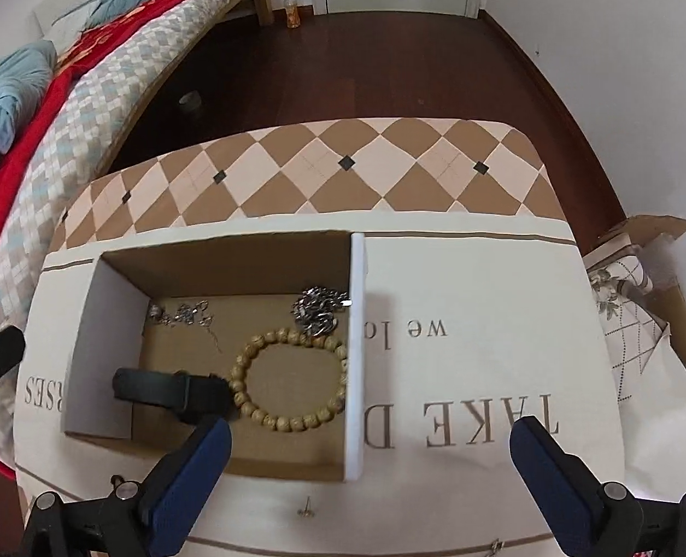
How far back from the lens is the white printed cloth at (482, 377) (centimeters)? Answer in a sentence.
The white printed cloth at (482, 377) appears at a camera distance of 19.8cm.
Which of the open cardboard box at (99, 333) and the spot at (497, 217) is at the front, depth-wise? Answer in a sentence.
In the comparison between the open cardboard box at (99, 333) and the spot at (497, 217), the closer to the camera is the open cardboard box at (99, 333).
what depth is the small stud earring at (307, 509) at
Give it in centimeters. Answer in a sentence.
In camera coordinates, the small stud earring at (307, 509) has a depth of 17.0cm.
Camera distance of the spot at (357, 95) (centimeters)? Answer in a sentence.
The camera is separated from the spot at (357, 95) by 105.9cm.
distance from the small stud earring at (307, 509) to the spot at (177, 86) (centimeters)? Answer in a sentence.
The spot at (177, 86) lies at a distance from the small stud earring at (307, 509) of about 171.3cm.
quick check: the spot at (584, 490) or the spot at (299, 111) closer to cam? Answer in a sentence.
Of the spot at (299, 111) and the spot at (584, 490), the one nearer the lens is the spot at (584, 490).
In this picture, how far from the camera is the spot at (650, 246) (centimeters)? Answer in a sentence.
The photo places the spot at (650, 246) at a depth of 45.5cm.
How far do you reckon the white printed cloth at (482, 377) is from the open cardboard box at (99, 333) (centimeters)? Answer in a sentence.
The distance of the white printed cloth at (482, 377) from the open cardboard box at (99, 333) is about 25.7cm.
